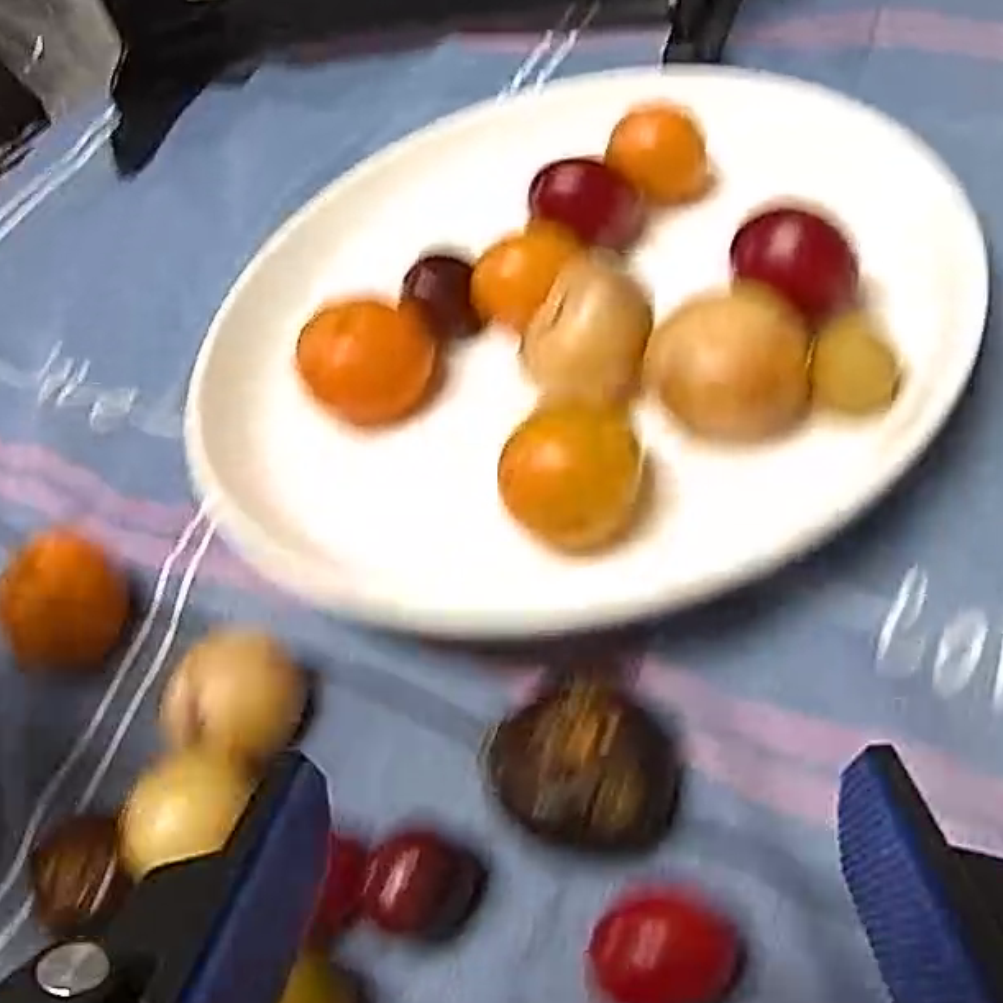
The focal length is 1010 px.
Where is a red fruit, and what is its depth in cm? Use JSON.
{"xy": [788, 250], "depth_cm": 28.2}
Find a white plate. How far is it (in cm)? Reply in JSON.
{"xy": [398, 531], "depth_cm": 29.3}
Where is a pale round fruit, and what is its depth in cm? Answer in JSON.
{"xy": [233, 695], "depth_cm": 24.9}
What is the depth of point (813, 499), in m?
0.26
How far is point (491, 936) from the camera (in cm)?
21.8
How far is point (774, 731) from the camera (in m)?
0.23
